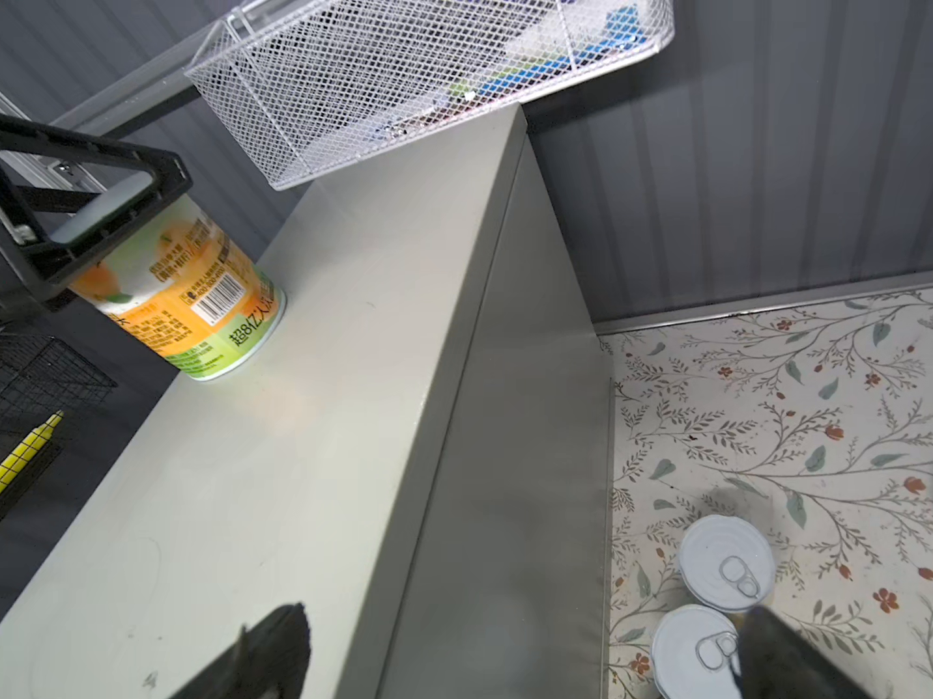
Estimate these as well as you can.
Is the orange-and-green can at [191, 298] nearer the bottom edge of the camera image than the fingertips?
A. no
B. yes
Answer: A
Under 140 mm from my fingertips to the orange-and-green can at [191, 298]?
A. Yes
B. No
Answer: B
